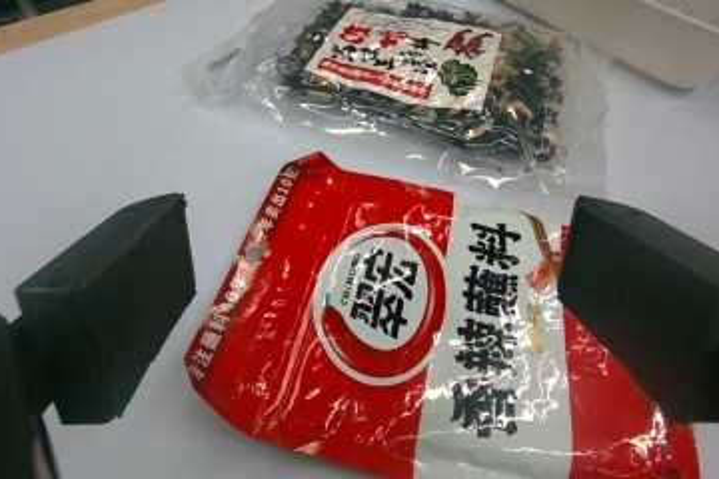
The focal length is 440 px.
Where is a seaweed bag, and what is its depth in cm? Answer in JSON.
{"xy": [456, 78], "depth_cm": 28.5}
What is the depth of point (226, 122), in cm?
28.3
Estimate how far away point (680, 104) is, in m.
0.330
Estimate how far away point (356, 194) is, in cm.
24.8
